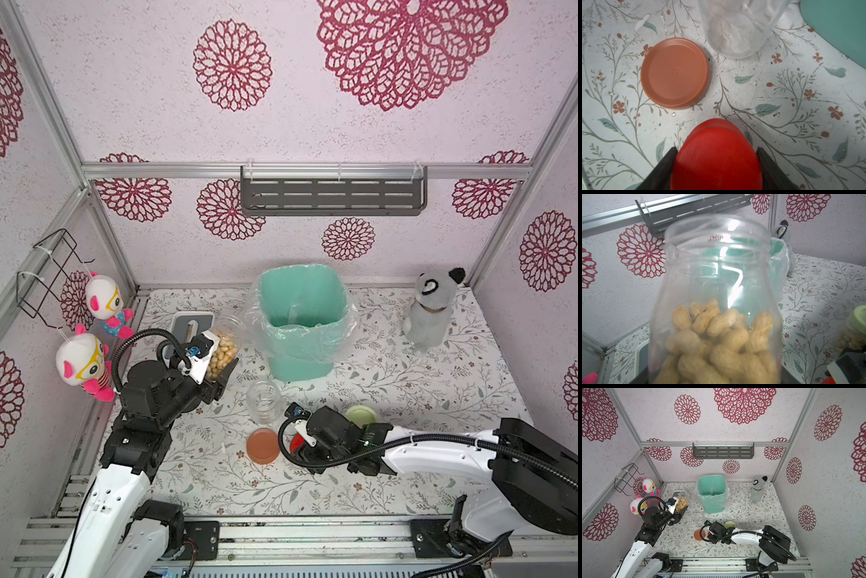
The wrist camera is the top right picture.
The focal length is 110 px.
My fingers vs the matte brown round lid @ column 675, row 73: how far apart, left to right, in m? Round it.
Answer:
Left: 0.05m.
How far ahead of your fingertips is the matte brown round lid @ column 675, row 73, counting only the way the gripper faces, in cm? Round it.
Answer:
About 7cm.
